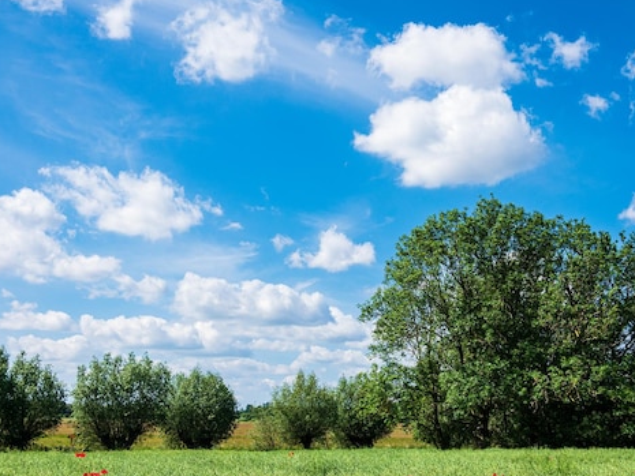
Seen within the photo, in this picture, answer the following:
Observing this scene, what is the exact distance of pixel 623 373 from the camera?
34.7 metres

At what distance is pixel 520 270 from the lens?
3805 cm

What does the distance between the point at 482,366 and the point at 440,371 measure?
3.77 metres

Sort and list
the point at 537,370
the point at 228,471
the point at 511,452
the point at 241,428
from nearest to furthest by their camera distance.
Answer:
the point at 228,471, the point at 511,452, the point at 537,370, the point at 241,428

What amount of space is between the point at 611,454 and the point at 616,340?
17362 millimetres

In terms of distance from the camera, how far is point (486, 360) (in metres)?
36.2

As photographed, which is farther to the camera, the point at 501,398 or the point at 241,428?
the point at 241,428

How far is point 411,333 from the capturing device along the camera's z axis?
128ft

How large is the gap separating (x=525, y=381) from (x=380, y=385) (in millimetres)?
9555

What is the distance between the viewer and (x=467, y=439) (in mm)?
39366

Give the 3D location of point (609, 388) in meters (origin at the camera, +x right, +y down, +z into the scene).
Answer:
(17.35, 8.93, 33.99)

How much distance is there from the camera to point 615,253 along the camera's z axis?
36749mm

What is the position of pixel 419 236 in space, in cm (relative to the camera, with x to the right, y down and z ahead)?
(700, -8, 3964)

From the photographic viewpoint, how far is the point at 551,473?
511 inches

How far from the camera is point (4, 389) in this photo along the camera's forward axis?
153ft

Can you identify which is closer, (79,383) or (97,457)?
(97,457)

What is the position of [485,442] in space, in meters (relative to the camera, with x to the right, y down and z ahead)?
(10.82, 13.18, 37.29)

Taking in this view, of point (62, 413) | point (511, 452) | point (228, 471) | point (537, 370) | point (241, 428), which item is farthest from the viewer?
point (241, 428)

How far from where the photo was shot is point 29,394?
48.2 meters

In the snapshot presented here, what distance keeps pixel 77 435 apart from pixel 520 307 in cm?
3938

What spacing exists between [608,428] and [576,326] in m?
6.40

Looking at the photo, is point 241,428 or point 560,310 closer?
point 560,310

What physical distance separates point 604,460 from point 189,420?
44.7 meters
